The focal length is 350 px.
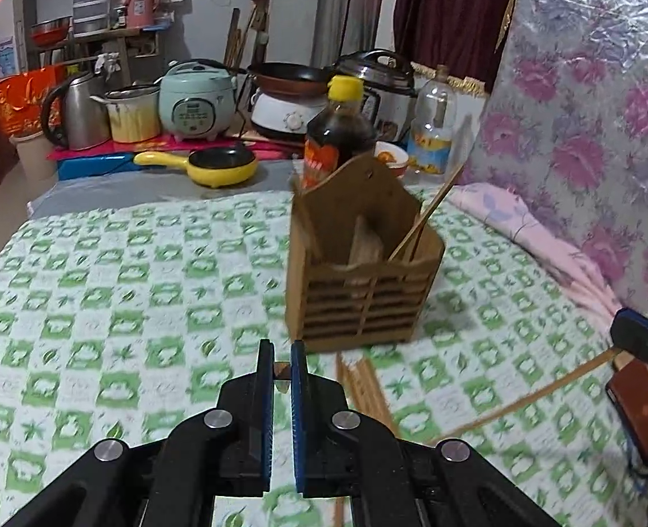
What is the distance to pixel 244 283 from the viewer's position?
45.0 centimetres

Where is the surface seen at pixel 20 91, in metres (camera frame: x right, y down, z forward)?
(-1.560, -0.926, 1.160)

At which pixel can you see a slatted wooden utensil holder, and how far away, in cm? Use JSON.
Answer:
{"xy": [360, 285], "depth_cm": 33.4}

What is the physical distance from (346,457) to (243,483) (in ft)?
0.08

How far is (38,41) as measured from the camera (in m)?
1.15

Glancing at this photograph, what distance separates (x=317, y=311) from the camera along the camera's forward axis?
338mm

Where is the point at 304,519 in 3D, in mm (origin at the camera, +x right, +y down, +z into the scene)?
(-9, 203, 227)

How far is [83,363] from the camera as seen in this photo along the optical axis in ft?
0.98

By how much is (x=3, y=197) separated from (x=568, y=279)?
7.700ft

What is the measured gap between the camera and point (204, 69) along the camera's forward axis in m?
0.82

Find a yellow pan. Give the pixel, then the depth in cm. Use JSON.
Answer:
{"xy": [218, 164], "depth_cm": 68.4}

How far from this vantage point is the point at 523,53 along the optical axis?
566 millimetres

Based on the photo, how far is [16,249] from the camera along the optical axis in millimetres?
428

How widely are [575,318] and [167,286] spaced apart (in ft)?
2.07

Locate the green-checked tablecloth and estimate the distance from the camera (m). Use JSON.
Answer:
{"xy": [97, 296], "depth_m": 0.381}

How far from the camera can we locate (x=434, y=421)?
12.57 inches

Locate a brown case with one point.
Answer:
[641, 411]

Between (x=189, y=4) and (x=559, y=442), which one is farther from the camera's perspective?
(x=189, y=4)

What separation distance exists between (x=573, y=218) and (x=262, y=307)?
0.62 m

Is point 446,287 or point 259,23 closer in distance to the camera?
point 446,287

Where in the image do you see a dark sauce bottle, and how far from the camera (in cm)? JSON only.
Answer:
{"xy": [338, 124], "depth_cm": 32.4}

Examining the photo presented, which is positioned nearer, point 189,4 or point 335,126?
point 335,126
